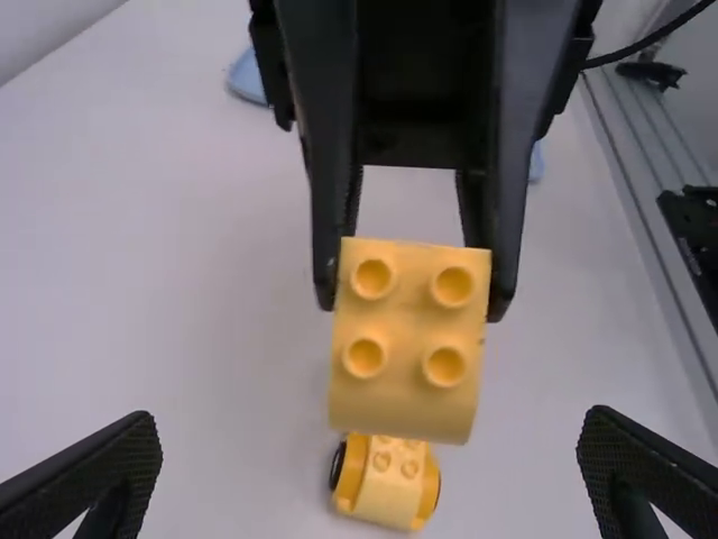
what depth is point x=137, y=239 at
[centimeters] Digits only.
33.5

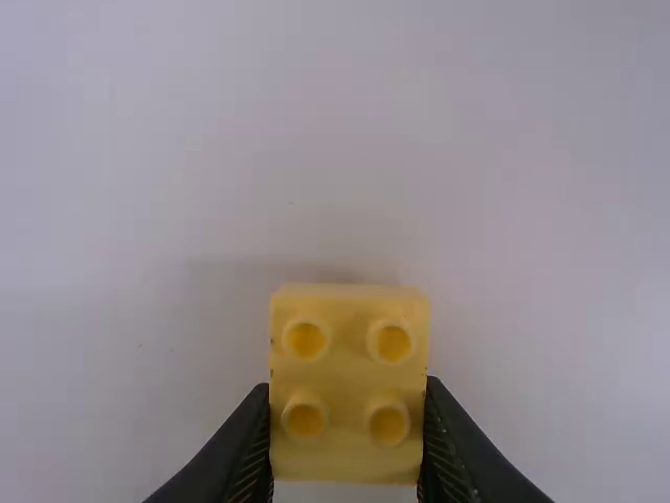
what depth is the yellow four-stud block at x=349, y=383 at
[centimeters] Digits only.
8.1

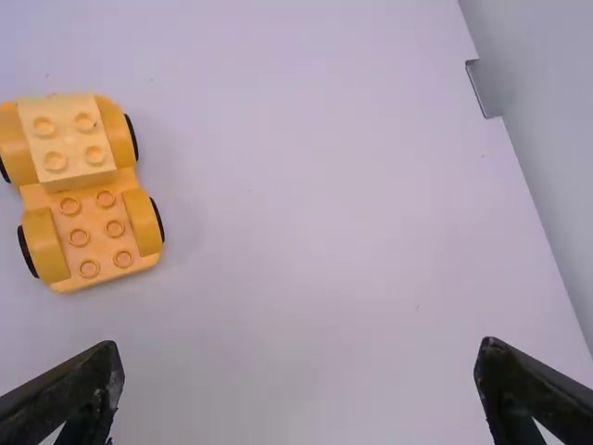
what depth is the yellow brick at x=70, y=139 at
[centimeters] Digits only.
16.3

